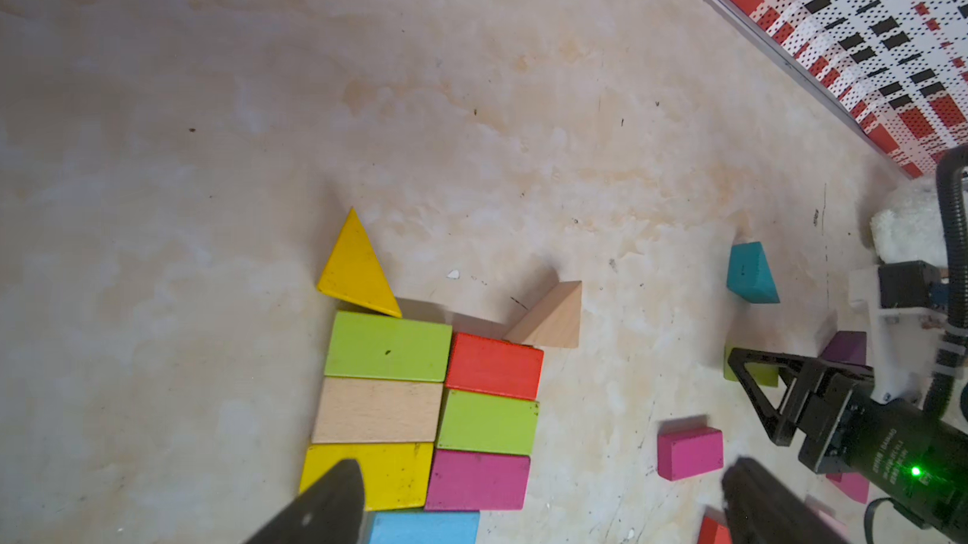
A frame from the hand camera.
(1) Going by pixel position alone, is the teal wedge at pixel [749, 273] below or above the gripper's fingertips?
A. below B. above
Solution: B.
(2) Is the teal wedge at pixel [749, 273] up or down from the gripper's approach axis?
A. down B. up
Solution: A.
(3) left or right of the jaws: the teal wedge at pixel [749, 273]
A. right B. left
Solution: A.
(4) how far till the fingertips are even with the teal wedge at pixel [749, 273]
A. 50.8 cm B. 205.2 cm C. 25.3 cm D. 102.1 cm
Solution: C.
